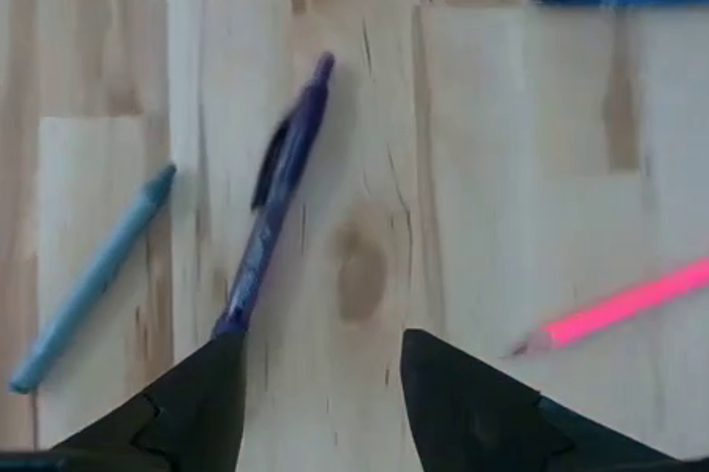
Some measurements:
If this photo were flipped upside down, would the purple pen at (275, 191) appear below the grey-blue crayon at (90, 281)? Yes
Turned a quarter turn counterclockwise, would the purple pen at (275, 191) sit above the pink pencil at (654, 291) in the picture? No
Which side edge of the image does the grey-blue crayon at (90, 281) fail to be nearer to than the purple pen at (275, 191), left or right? Right
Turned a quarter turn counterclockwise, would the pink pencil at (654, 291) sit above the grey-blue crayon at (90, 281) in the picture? Yes
